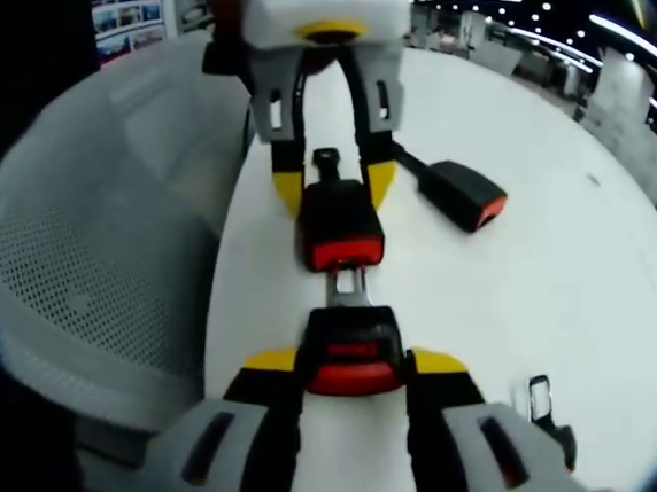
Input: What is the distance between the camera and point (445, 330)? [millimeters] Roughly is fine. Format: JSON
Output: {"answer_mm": 132}
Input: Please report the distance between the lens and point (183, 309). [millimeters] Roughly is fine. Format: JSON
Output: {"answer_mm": 156}
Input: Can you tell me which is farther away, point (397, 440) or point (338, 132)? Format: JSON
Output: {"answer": "point (338, 132)"}
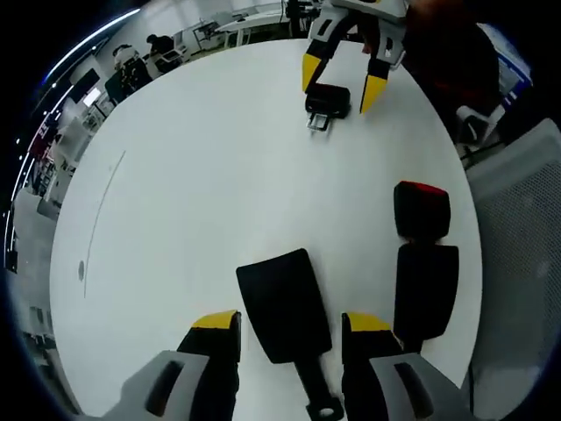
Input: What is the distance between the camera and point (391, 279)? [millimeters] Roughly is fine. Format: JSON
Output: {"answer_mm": 137}
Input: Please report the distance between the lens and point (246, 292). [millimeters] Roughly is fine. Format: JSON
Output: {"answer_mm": 123}
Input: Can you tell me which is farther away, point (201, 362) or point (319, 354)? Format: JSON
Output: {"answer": "point (319, 354)"}
